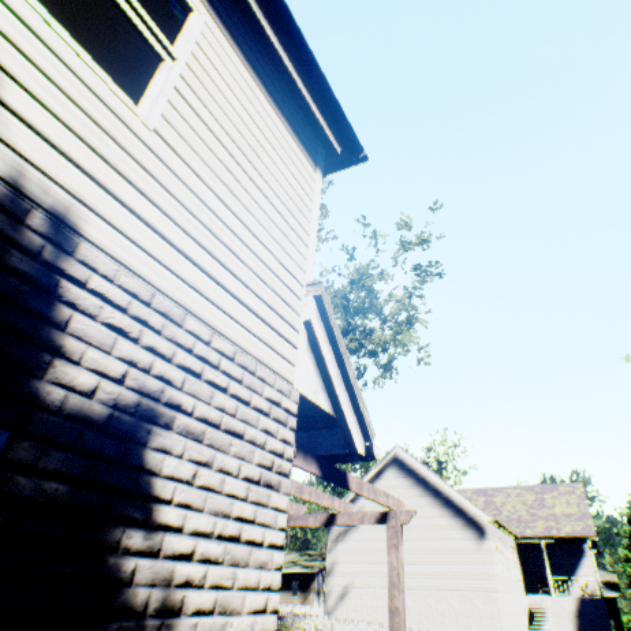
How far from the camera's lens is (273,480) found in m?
3.31

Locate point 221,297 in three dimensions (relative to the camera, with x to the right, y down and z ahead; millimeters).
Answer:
(-657, -149, 3160)

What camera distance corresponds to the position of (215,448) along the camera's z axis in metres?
2.84

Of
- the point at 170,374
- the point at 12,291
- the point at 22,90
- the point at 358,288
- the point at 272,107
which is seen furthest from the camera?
the point at 358,288

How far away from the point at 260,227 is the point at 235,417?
5.32 ft

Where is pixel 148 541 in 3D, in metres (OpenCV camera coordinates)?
(-0.81, 1.09, 2.32)

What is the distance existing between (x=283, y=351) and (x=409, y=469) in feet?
90.7

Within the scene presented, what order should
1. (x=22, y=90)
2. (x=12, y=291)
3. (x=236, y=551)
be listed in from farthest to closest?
(x=236, y=551)
(x=22, y=90)
(x=12, y=291)

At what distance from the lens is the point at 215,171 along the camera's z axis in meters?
3.36

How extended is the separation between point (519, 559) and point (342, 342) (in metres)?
37.4

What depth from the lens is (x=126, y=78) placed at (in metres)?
4.87

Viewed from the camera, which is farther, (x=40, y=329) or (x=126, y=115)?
(x=126, y=115)

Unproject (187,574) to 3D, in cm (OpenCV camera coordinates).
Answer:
(-66, 135, 250)

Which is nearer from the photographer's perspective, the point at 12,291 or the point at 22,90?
the point at 12,291

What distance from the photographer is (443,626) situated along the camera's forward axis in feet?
79.6

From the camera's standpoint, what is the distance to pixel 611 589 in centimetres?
4370

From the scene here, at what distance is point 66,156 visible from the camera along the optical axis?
2.26m

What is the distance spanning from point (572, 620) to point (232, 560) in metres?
36.4

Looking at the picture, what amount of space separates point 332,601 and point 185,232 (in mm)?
30279

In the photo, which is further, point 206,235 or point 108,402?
point 206,235

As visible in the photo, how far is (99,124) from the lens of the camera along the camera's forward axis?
8.12ft

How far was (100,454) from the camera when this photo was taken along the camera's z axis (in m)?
2.18

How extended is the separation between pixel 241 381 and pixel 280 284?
1064 mm
